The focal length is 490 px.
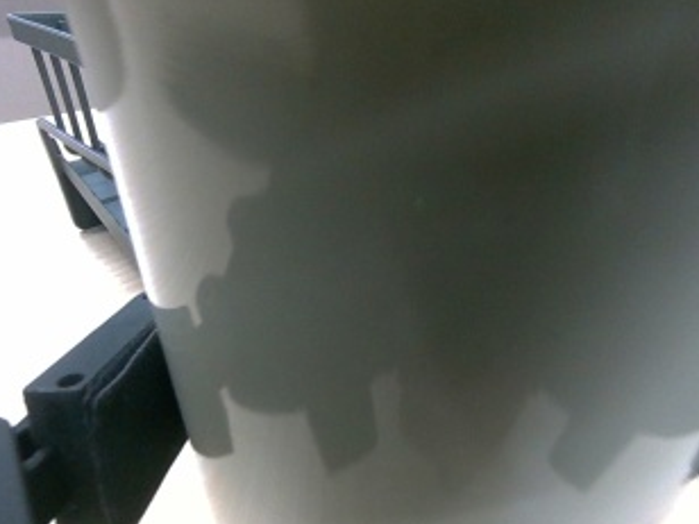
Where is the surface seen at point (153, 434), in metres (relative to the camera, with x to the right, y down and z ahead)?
(-0.029, 0.025, 0.074)

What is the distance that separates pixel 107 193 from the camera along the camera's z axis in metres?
0.238

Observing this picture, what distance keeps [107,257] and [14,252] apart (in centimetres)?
4.7

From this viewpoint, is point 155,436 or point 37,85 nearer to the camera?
point 155,436

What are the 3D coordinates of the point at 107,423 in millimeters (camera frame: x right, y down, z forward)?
(-31, 21, 65)

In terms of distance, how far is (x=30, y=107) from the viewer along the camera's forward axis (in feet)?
4.774

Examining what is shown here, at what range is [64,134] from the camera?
0.227 metres

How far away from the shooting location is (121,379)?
6.7cm

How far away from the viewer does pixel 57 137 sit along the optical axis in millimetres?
233

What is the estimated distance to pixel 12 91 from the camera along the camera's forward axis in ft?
4.638

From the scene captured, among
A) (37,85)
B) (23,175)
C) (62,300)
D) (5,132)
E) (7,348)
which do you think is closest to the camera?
(7,348)

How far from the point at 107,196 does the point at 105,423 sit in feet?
0.648

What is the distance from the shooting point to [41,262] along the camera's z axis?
247mm

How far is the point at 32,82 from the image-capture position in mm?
1436

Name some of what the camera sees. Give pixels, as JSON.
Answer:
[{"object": "wire basket", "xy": [71, 137]}]

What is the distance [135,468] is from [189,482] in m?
0.079

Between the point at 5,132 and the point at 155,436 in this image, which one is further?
the point at 5,132
